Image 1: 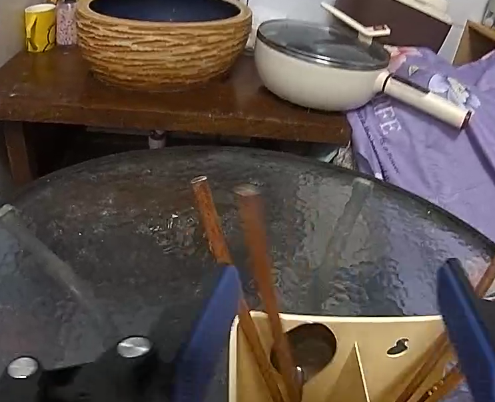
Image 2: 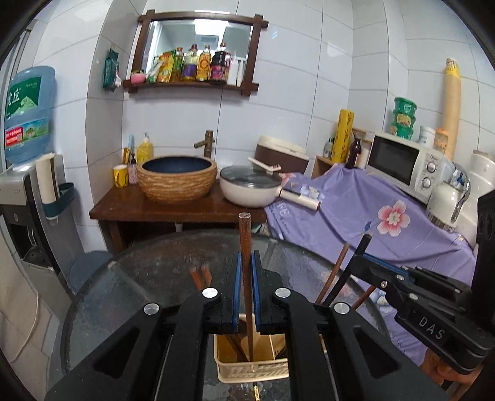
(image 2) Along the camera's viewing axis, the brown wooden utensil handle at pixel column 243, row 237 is 11.5cm out.
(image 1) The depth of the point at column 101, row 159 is 57.2cm.
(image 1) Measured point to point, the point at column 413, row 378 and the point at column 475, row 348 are 17.6cm apart.
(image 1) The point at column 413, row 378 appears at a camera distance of 22.8cm.
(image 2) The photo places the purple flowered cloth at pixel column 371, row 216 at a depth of 74.0cm.
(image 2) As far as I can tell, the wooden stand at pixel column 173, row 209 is 73.1cm from the camera.
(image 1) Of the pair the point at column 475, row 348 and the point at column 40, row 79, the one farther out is the point at column 40, row 79.
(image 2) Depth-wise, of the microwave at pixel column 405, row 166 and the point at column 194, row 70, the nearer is the microwave at pixel column 405, row 166.
